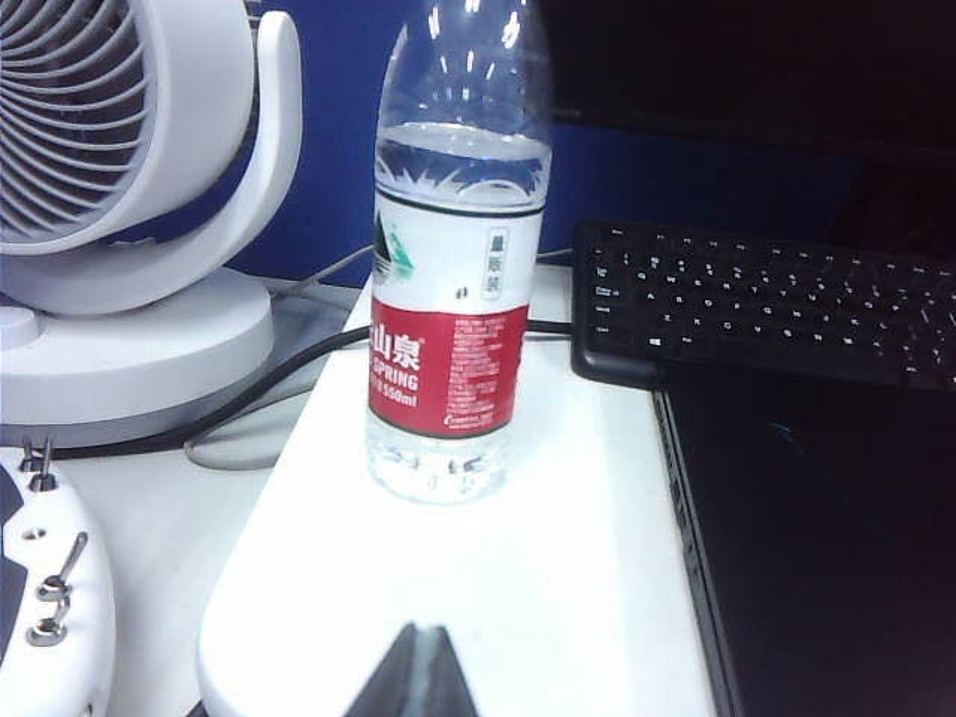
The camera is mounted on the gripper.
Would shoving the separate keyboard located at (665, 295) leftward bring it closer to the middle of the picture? yes
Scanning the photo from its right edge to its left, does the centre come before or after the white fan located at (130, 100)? before
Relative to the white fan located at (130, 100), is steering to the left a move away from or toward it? toward
